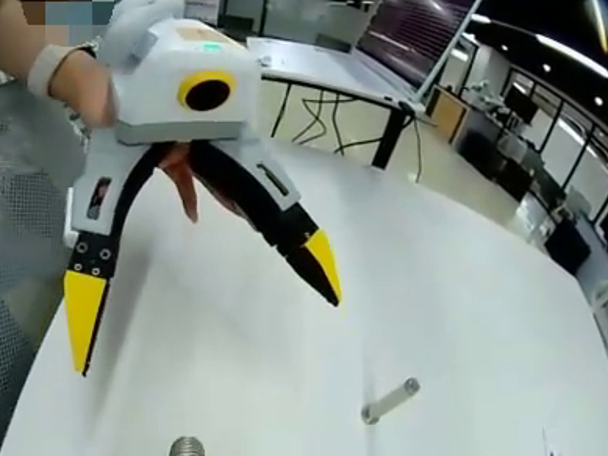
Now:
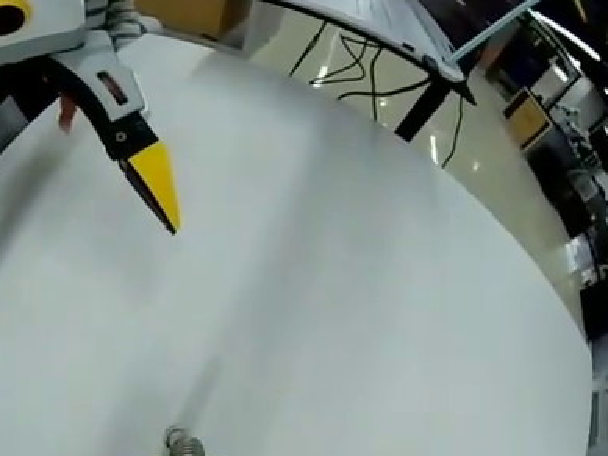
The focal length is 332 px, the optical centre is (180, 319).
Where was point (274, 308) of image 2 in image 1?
[381, 309]
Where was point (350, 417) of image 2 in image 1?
[454, 367]
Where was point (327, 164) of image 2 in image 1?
[357, 206]
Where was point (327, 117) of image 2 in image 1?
[338, 172]
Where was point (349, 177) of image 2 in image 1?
[374, 212]
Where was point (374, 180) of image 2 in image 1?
[388, 210]
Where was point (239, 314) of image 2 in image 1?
[365, 318]
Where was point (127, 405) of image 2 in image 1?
[328, 404]
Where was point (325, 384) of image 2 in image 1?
[431, 350]
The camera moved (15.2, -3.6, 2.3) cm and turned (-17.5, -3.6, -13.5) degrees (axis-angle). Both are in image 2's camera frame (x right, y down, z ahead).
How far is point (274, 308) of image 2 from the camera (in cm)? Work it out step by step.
In image 1: (381, 309)
Lens distortion: too large to triangulate
Estimated depth ≈ 23.9 cm
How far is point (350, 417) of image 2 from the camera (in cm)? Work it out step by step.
In image 1: (454, 367)
Lens distortion: too large to triangulate
Estimated depth ≈ 22.1 cm
